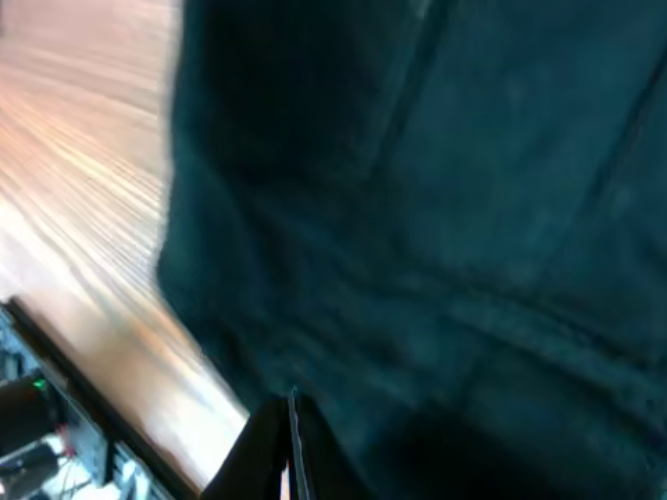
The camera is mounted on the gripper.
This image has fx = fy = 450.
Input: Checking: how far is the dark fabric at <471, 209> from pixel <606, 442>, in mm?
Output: Roughly 98 mm.
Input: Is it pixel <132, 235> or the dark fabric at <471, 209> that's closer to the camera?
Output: The dark fabric at <471, 209>.
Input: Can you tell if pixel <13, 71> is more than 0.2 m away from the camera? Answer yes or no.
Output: Yes.
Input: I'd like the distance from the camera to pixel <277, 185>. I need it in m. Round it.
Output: Roughly 0.23 m.
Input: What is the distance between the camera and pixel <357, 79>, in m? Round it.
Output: Roughly 0.20 m.
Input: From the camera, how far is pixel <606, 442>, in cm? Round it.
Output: Roughly 17 cm.
